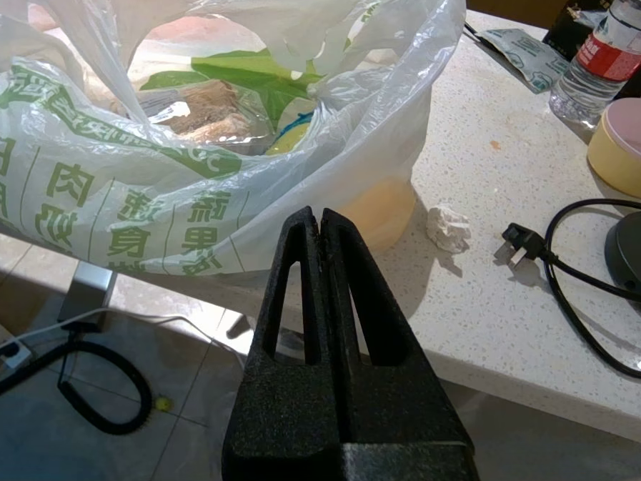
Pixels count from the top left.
Prompt: What's the camera depth reading for the point at 249,222?
Response: roughly 32.1 centimetres

Prompt: What's the camera depth reading for the point at 172,409?
Response: roughly 107.3 centimetres

Prompt: What's the camera depth reading for the groceries at 206,120?
Response: roughly 43.9 centimetres

